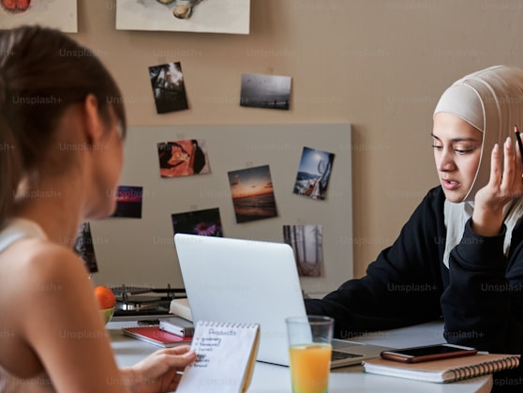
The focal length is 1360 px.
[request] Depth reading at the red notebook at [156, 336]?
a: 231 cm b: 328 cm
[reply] a
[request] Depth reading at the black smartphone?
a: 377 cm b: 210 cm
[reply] b
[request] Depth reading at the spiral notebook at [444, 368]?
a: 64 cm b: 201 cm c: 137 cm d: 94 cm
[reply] b
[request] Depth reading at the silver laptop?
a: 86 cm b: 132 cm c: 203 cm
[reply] c
